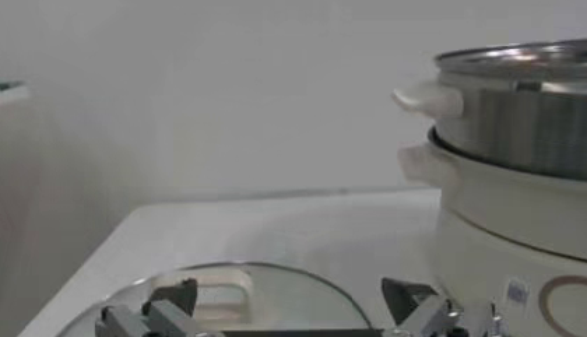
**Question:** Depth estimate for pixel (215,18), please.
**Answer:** 68.2 cm

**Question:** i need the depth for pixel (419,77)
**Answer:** 69.8 cm

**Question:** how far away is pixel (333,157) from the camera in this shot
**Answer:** 73.5 cm

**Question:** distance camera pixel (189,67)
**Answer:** 70.2 cm

